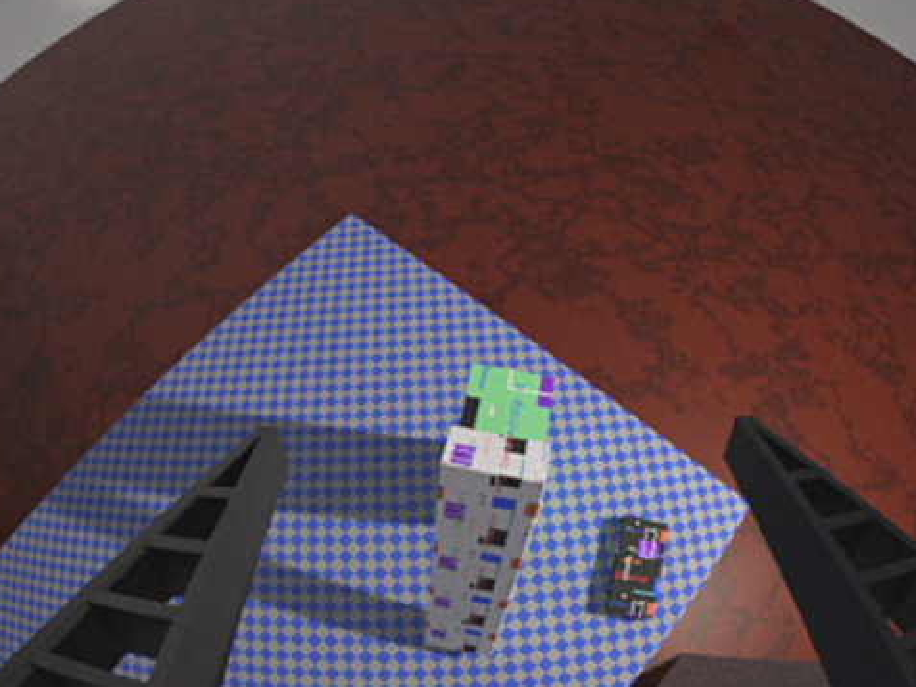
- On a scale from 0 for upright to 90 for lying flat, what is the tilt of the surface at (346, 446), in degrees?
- 90°
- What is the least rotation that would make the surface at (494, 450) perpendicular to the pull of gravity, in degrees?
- 28°
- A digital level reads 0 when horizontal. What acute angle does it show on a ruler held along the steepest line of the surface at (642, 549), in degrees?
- 0°
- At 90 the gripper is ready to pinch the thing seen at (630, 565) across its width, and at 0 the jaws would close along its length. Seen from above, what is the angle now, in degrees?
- 74°
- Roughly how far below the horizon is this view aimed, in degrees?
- 61°
